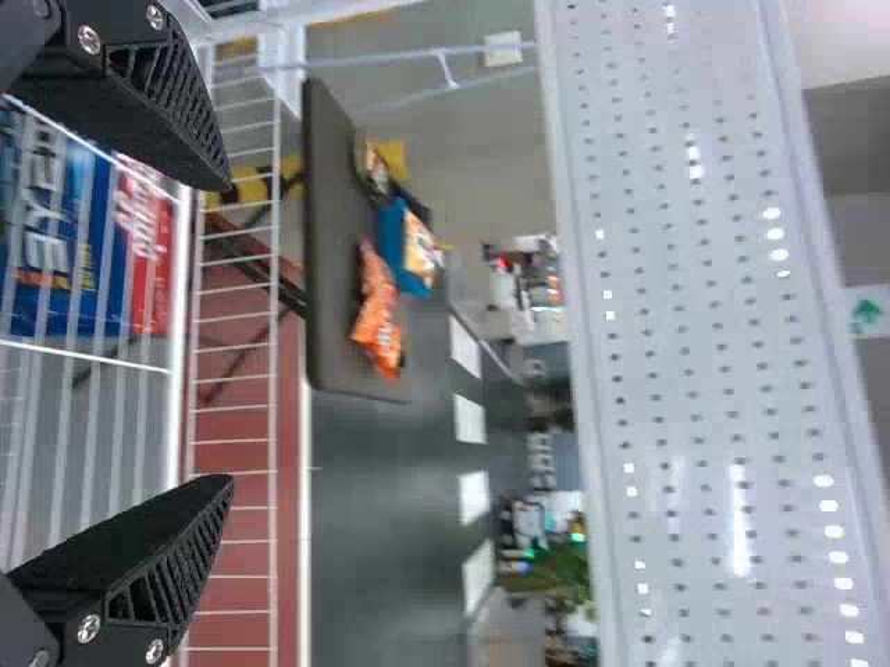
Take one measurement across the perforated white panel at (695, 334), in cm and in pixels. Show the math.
Actual size ≈ 19.0 cm
Edges: (572, 347), (847, 319)
Size in pixels = √((847 − 572)² + (347 − 319)²) = 276 px
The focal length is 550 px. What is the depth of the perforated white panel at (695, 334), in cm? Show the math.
Depth = focal length × actual size / size in pixels = 550 × 19.0 / 276 = 37.9 cm
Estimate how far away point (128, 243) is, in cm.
46.7
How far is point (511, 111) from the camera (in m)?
1.752
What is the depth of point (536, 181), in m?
1.997
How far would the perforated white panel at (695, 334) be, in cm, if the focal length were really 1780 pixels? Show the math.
Depth = focal length × actual size / size in pixels = 1780 × 19.0 / 276 = 122.5 cm
